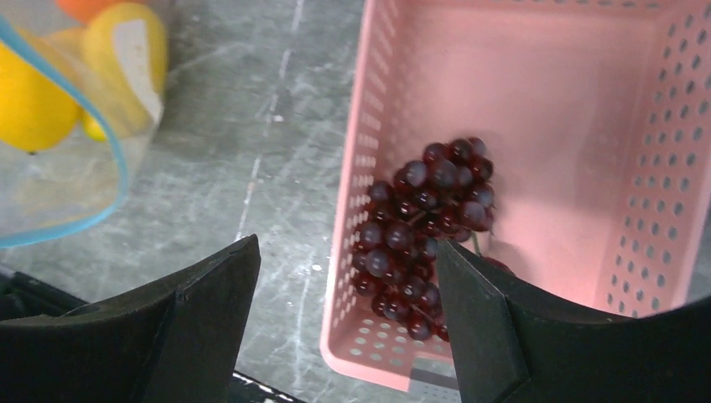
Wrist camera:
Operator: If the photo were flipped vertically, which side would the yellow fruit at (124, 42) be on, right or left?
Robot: Left
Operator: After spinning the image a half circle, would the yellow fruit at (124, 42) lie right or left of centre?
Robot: Right
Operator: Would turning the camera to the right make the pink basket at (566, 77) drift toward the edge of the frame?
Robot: No
